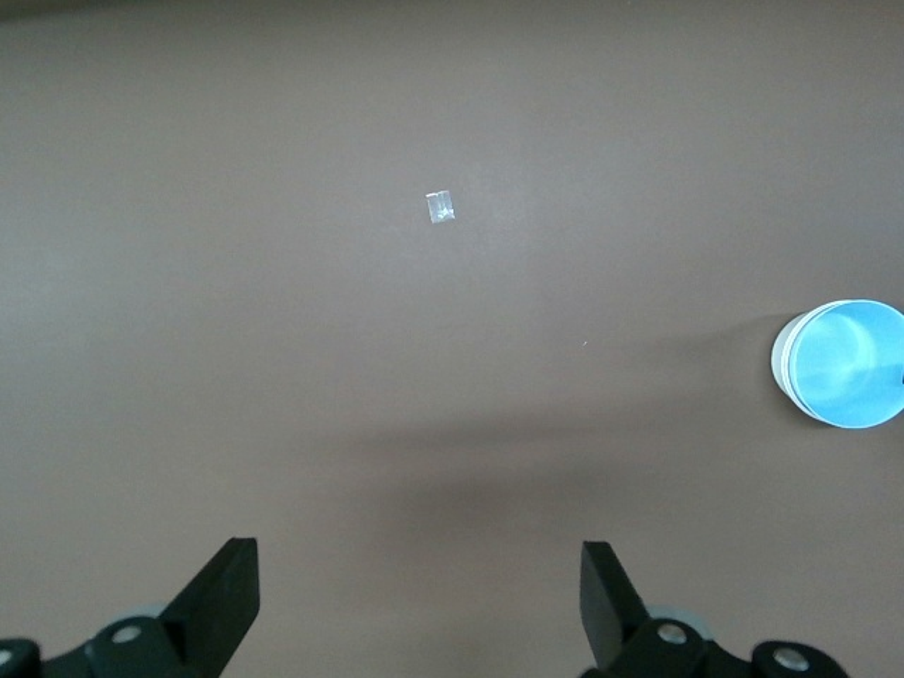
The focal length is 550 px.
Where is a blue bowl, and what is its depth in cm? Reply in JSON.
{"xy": [845, 366], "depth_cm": 55.4}
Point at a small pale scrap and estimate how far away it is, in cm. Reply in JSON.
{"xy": [438, 201], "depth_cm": 56.4}
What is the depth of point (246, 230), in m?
0.579
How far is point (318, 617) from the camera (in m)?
0.615
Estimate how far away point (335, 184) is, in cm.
56.9
